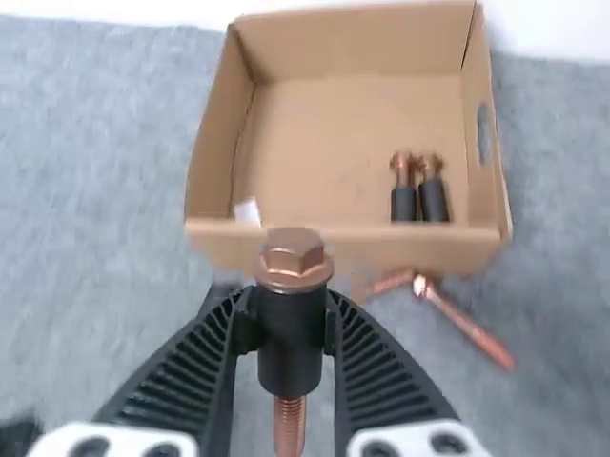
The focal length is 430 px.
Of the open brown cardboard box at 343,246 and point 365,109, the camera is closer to the open brown cardboard box at 343,246.
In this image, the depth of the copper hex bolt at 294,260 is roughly 11.1 cm.
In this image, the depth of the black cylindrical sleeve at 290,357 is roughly 12.2 cm.
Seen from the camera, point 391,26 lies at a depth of 32.7 cm.
